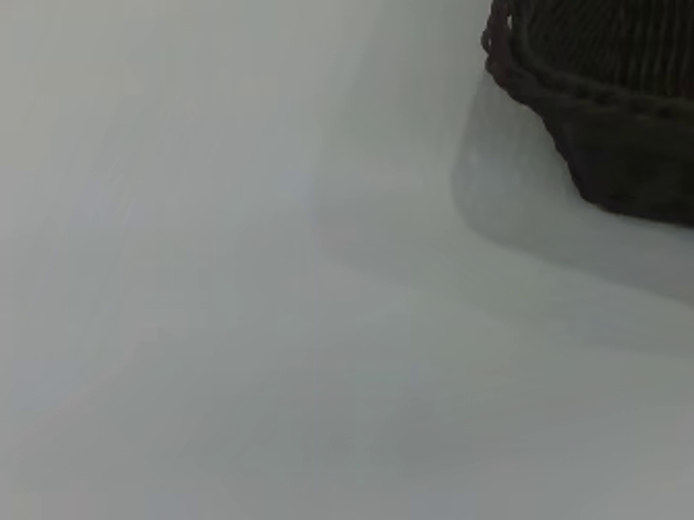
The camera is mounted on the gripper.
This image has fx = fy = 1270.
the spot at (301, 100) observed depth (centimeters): 59
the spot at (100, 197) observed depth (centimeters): 57
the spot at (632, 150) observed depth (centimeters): 49
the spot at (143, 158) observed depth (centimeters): 58
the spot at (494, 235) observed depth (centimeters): 55
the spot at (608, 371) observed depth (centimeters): 51
